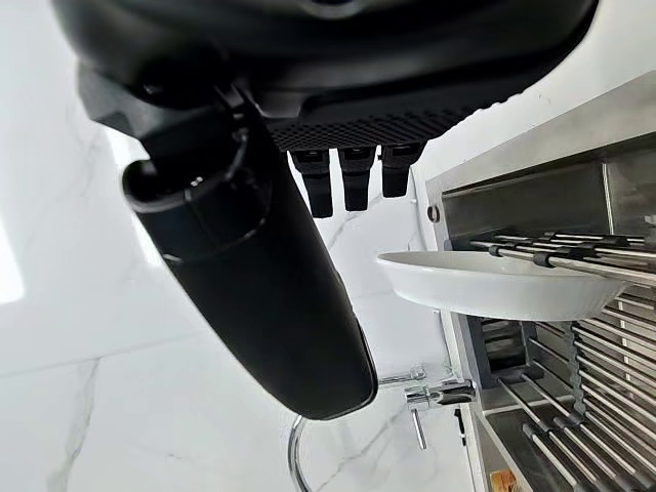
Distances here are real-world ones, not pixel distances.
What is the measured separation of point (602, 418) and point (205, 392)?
0.577 meters

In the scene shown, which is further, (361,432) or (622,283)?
(361,432)

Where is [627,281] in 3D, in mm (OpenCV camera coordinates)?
(176, 15, 179)

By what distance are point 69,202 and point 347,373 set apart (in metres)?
0.685

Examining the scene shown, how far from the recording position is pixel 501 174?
0.270 metres

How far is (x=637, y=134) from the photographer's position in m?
0.143

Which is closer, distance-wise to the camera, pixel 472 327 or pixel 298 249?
pixel 298 249

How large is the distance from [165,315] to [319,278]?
58.8 centimetres

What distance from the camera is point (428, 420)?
58.4 centimetres

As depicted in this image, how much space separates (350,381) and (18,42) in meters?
0.828

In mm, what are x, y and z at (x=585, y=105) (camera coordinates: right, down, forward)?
(146, -84, 173)

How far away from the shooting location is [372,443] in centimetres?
60.2

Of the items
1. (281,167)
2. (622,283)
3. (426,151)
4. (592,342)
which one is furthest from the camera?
(426,151)

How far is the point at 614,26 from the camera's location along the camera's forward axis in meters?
0.173

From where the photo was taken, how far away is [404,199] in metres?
0.548

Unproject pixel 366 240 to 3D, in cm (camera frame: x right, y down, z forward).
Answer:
(7.5, -2.7, 56.5)

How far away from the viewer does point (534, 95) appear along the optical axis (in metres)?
0.249

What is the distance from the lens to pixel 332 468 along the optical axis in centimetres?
61.5

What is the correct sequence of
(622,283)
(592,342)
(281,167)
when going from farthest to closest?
(592,342), (622,283), (281,167)

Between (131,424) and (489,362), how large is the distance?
2.116 ft

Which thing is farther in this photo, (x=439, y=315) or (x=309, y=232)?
(x=439, y=315)

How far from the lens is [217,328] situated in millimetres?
69

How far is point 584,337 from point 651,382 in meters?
0.092
